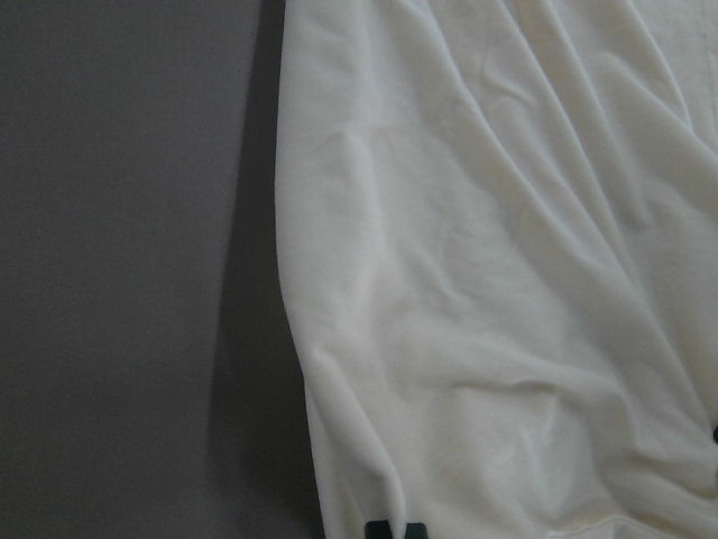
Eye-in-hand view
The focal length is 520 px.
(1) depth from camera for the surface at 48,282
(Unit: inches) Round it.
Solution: It's about 7 in away.
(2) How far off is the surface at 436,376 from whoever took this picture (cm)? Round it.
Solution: The depth is 21 cm.
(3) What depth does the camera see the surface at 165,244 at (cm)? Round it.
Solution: Depth: 19 cm.
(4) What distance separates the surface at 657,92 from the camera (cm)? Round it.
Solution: I'd estimate 29 cm.
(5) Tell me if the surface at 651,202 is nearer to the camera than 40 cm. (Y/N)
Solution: Y
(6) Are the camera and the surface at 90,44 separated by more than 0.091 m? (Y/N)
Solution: Y
